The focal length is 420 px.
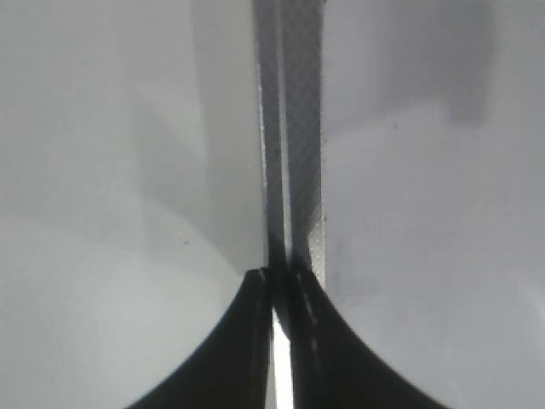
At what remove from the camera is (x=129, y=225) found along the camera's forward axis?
0.118 metres

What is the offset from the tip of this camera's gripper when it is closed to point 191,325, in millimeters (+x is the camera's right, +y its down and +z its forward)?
(-27, 5, 6)

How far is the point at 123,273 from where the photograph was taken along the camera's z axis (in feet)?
0.398

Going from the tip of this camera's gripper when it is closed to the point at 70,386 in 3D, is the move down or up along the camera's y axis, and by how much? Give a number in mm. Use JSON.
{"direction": "down", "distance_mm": 25}

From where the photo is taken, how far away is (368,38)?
0.105 meters

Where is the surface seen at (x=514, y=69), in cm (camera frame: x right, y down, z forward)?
(6.3, -3.1, 10.9)

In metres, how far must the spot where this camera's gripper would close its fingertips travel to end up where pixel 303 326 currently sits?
0.034

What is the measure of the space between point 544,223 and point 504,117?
0.033 meters

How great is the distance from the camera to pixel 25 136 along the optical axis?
0.110m

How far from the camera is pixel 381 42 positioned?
106mm

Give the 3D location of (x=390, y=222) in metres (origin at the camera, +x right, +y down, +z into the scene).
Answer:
(0.032, 0.009, 0.115)

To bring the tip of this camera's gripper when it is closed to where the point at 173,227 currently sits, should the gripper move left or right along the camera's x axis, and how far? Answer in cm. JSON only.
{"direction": "left", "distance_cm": 3.1}

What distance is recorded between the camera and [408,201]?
4.48 inches

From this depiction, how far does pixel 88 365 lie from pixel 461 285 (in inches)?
4.50

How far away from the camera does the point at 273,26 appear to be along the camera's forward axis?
0.332 ft

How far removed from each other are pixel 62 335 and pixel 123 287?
24 millimetres

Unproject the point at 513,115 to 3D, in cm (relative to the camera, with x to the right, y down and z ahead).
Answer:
(6.4, -2.0, 11.2)

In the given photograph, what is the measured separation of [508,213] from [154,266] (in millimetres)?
101

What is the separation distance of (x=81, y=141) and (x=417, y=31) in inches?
3.58

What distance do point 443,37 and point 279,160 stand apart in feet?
0.169

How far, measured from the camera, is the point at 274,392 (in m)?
0.126

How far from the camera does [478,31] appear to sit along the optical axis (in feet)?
0.349
